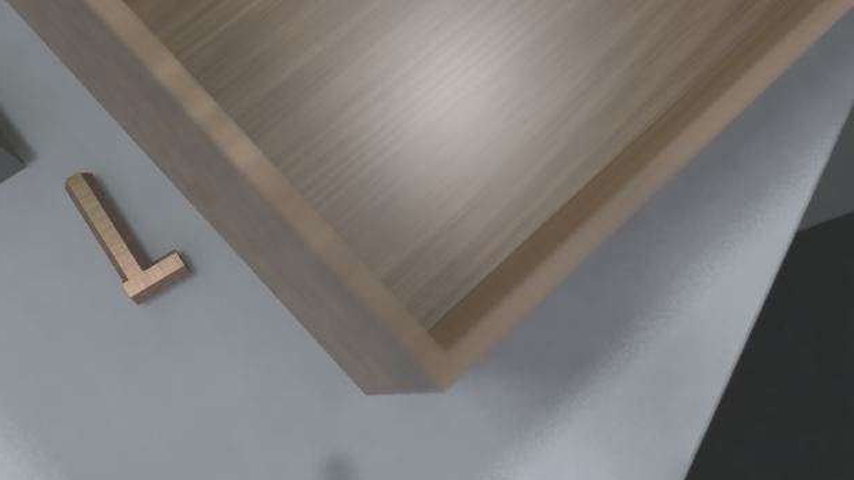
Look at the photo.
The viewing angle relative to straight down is 15°.
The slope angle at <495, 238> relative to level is 0°.
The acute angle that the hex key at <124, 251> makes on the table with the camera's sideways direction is 56°.
